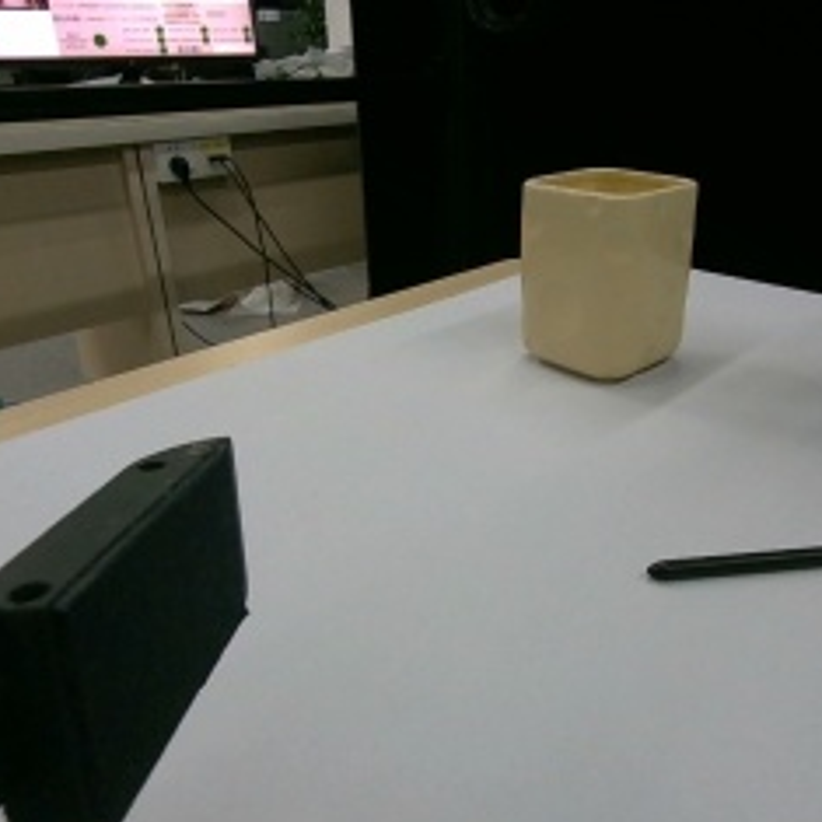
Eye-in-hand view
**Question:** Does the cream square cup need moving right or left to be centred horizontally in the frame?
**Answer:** left

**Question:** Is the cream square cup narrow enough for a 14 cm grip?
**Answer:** yes

